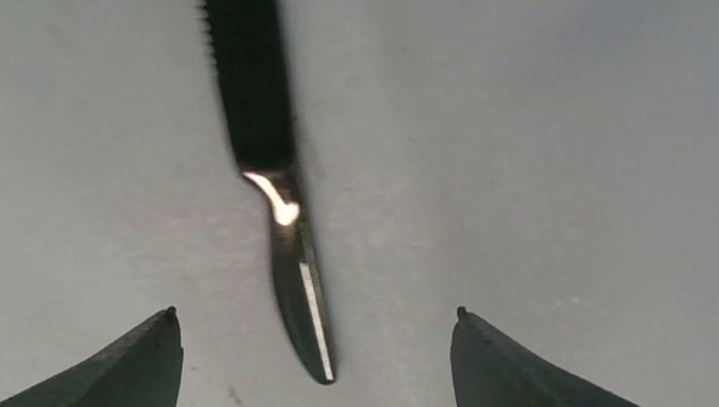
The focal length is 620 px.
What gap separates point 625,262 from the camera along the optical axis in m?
0.195

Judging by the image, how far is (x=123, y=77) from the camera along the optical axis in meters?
0.166

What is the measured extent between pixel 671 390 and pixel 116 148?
0.716 feet

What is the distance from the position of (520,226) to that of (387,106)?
0.058m

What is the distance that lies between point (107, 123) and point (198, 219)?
0.042 meters

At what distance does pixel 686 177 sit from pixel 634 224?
20mm

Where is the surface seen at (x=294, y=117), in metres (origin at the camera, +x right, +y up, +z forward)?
(-0.018, 0.023, 0.170)

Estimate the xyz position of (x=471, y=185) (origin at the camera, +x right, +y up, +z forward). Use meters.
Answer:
(0.032, 0.005, 0.180)

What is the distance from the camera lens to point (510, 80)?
0.159 m

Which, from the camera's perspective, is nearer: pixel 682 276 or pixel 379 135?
pixel 379 135

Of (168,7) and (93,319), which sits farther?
(93,319)

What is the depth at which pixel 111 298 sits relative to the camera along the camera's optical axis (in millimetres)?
227

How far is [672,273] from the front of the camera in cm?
19.7

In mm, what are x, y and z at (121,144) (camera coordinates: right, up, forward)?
(-71, 18, 180)

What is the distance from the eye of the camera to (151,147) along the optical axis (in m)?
0.181

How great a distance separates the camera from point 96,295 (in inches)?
8.94

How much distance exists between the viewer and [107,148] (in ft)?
0.596

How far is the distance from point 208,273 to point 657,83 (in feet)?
0.489

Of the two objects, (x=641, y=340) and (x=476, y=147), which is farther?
(x=641, y=340)

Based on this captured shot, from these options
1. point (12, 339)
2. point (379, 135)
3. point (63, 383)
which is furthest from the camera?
point (12, 339)

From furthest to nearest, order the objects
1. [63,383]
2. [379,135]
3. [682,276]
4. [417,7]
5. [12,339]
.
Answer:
[12,339] > [682,276] > [379,135] > [417,7] > [63,383]

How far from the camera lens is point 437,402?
255mm

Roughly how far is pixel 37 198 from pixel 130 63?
0.067 metres
